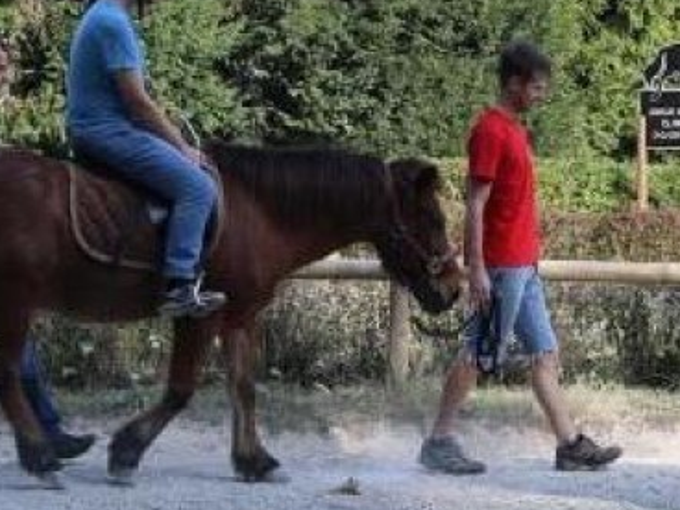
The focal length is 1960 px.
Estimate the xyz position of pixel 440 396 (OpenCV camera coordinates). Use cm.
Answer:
(52, 74, 1021)

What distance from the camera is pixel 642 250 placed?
45.6ft

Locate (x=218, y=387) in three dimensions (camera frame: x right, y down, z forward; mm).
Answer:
(-680, 742, 11078)

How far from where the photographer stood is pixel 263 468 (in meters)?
8.98

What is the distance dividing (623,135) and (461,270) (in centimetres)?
2004

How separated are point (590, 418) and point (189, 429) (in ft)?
7.13

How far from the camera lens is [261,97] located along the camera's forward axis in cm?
2621

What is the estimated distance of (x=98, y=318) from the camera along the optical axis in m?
8.85

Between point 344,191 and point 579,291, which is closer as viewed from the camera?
point 344,191

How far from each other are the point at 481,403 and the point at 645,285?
138 cm

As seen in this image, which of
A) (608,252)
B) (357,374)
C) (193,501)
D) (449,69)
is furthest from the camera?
(449,69)

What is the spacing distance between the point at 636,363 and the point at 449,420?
104 inches

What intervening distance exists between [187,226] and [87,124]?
0.64 meters

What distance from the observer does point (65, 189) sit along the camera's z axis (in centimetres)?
854

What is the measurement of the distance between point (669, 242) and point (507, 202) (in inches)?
196

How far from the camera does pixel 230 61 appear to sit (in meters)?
25.7

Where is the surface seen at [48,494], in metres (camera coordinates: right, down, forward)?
(-1.25, 1.03, 8.53)

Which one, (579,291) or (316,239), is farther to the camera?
(579,291)

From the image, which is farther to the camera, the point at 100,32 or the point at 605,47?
the point at 605,47

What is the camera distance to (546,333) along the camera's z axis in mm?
9316

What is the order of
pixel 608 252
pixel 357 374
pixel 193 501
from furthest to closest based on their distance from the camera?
pixel 608 252
pixel 357 374
pixel 193 501

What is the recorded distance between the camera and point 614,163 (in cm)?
2587

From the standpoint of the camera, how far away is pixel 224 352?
9115 mm
